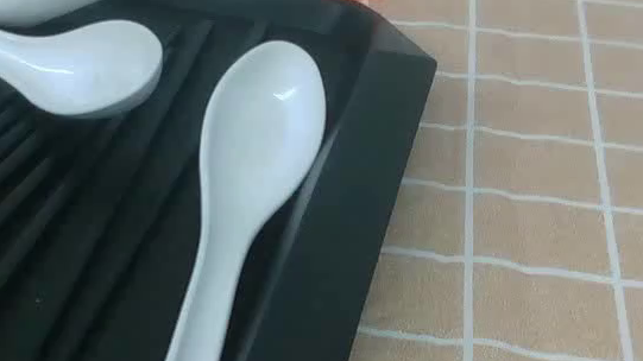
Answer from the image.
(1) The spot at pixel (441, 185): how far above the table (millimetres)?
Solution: 0
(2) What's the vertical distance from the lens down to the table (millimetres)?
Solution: 224
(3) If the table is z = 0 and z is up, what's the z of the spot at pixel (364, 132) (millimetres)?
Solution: 24
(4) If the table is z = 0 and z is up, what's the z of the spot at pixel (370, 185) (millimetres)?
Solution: 24
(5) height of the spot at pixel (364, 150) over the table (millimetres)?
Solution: 25
